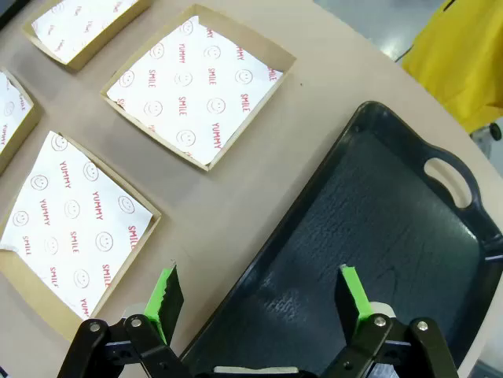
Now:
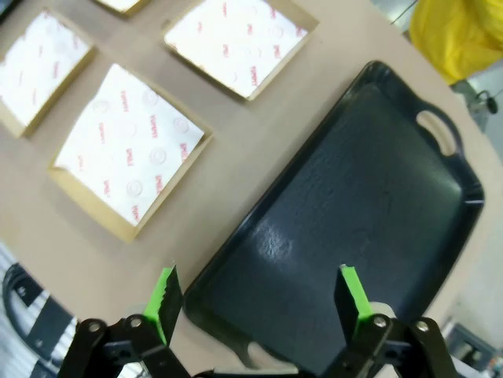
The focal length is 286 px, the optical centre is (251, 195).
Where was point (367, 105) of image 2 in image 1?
[362, 159]
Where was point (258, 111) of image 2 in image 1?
[224, 180]
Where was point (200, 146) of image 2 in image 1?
[150, 229]
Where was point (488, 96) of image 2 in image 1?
[491, 123]
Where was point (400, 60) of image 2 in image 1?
[399, 97]
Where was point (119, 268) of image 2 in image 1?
hidden
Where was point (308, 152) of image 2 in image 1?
[288, 229]
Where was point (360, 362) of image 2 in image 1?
on the gripper
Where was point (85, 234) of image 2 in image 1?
[37, 322]
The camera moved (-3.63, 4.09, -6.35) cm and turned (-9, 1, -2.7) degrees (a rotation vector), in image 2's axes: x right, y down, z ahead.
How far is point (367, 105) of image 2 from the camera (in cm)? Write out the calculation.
In image 1: (362, 159)
Lens distortion: too large to triangulate
Depth by eye ≈ 33.1 cm
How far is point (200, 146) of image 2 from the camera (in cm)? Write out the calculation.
In image 1: (150, 229)
Lens distortion: small
Corrected for the turn = (150, 229) rotated by (9, -1, 2.7) degrees = (144, 179)
Disparity in x = 144 - 200 = -56 px
Pixels from centre = 144 - 251 = -107 px
Depth = (focal length · move right - pixels from centre · move ahead) / disparity = (286 · (-3.63) - (-107) · (-6.35)) / (-56) = (-1038.18 - 679.45) / (-56) = -1717.63 / (-56) = 30.7 cm
